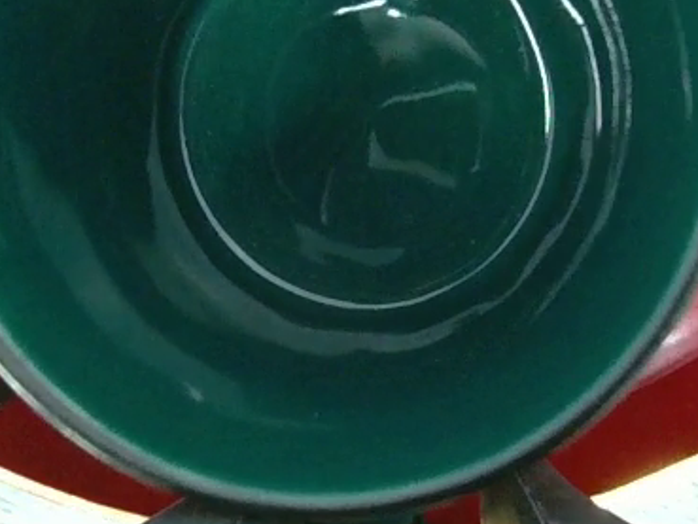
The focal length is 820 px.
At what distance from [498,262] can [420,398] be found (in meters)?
0.032

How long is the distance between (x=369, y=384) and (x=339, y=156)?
4.4 centimetres

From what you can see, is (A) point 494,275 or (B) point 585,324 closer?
(B) point 585,324

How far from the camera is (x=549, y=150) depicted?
136 mm

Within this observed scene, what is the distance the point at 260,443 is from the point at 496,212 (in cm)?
6.1

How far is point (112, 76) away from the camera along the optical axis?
0.124 m

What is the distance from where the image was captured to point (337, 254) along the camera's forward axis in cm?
14.6

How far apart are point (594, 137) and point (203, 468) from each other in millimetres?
76

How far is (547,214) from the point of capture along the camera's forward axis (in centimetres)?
13.5

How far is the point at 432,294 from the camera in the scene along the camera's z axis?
0.141 metres

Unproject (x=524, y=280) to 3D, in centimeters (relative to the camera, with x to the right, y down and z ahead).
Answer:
(2.9, 0.3, 13.1)

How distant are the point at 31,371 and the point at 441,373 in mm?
58

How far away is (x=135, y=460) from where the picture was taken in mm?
98

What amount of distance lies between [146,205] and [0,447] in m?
0.067

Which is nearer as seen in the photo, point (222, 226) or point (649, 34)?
point (649, 34)

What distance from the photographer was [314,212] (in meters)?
0.148

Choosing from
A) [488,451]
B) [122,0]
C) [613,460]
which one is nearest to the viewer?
[488,451]

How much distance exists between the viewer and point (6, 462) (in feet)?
0.529

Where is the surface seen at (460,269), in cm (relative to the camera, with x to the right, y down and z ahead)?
(2.0, 0.1, 14.1)

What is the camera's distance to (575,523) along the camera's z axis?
3.53 inches

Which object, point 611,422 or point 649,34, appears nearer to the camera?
point 649,34

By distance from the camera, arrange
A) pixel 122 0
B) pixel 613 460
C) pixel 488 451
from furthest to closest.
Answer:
pixel 613 460 → pixel 122 0 → pixel 488 451

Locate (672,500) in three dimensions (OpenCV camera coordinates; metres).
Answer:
(0.073, 0.054, 0.176)
